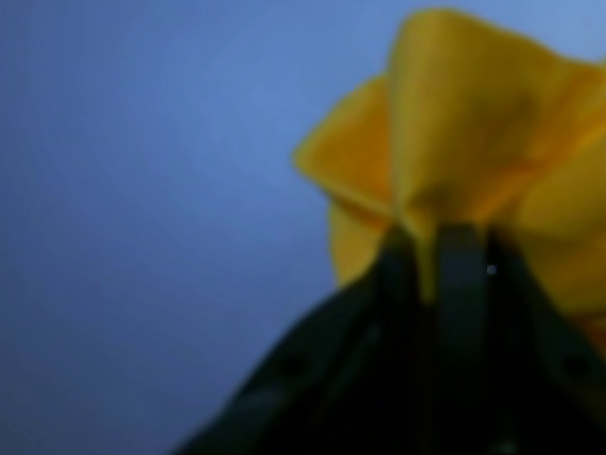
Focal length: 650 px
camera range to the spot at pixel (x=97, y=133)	304 millimeters.
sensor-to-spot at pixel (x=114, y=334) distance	323 millimeters.
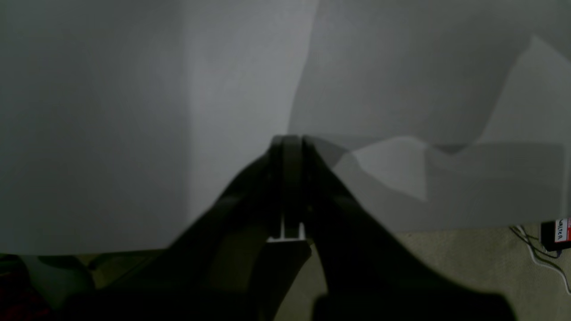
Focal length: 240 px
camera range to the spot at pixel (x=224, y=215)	68 millimeters.
